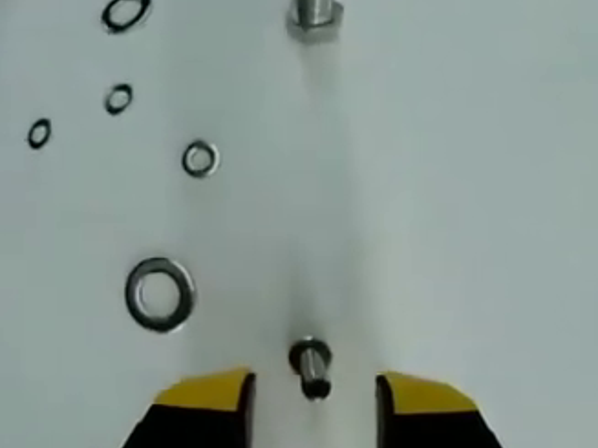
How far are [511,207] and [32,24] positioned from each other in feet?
1.091

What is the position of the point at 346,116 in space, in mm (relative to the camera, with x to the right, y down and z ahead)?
(24, -55, 191)

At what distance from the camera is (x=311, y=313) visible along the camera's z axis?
0.175m

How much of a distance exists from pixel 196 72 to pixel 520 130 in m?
0.185

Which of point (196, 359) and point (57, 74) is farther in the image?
point (57, 74)

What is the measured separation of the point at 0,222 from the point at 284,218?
0.168 metres

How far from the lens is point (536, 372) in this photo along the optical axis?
17.1 cm

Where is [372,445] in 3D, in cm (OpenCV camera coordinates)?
(3.5, 10.8, 16.5)

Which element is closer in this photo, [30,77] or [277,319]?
[277,319]

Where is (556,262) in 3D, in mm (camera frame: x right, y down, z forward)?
(143, 23, 181)

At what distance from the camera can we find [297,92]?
0.633ft

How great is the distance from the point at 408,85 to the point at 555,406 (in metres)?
0.201

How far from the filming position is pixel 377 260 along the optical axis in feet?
0.589

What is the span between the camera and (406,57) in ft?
0.650

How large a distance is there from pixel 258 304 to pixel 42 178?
0.459 feet

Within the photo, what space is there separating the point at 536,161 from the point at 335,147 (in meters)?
0.117

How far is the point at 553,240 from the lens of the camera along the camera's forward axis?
0.183 m

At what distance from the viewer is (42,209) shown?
181 mm

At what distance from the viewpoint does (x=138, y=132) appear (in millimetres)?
188

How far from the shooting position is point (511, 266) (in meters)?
0.180
